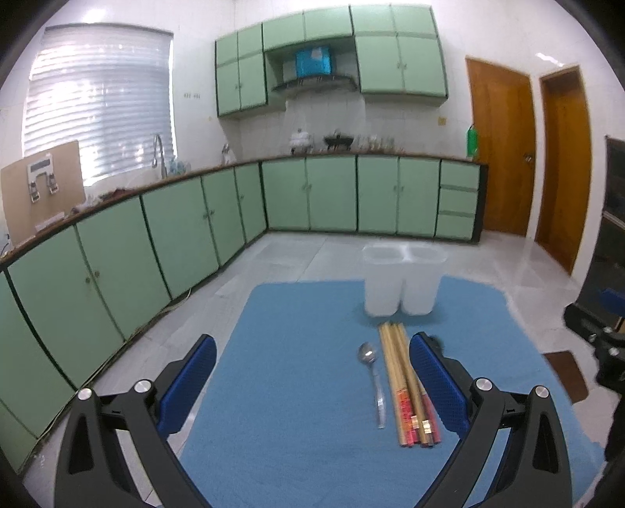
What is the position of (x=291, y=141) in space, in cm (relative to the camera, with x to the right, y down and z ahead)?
(-20.7, -125.9, 219.3)

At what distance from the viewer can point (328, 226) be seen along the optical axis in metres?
2.293

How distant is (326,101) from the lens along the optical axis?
85.58 inches

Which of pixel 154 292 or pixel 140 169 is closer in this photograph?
pixel 154 292

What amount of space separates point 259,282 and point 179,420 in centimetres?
159.2

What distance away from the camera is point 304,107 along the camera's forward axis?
7.441ft

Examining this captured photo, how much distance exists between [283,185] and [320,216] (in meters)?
0.480

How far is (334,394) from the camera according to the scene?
1.000ft

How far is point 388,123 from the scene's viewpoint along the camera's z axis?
2.106m

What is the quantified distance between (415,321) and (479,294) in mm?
209

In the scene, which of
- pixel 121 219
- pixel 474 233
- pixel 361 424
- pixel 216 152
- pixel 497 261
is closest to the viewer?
pixel 361 424

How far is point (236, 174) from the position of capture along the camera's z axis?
185.5 centimetres

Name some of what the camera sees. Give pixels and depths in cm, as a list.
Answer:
- metal spoon (368, 353): 36.8 cm
- mat (305, 390): 31.5 cm

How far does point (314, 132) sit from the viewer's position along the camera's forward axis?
7.806 feet

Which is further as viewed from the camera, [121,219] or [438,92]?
[438,92]

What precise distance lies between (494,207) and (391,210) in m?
1.388

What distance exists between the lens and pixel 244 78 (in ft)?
6.108

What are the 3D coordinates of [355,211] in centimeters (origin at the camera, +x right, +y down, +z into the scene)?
(39.7, -49.4, 213.9)
